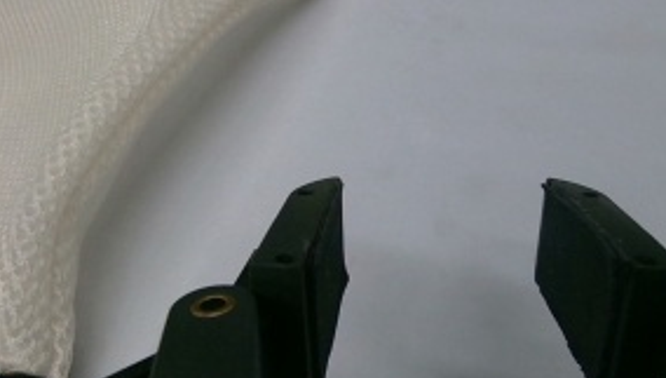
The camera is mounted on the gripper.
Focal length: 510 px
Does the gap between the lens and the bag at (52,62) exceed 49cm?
no
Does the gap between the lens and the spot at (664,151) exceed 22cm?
no
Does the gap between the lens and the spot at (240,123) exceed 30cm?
no
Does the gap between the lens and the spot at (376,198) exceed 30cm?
no
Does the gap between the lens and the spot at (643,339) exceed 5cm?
yes
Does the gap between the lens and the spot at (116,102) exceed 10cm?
yes
